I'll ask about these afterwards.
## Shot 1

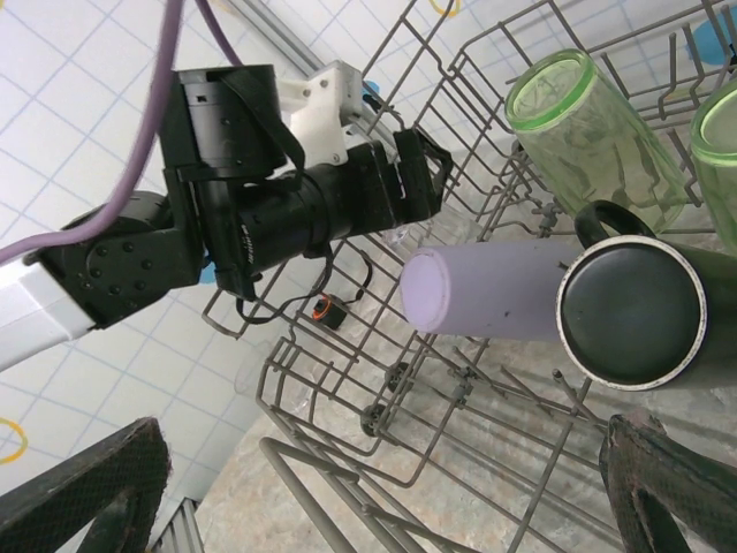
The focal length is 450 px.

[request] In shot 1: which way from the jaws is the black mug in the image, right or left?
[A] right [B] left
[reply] [A] right
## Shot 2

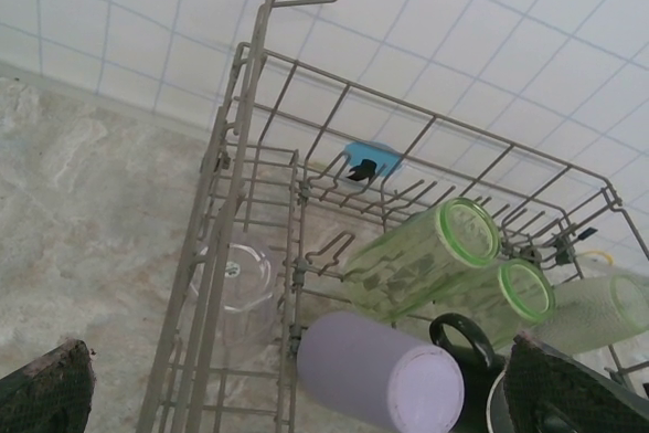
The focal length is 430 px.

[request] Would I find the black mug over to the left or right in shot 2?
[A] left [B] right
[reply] [B] right
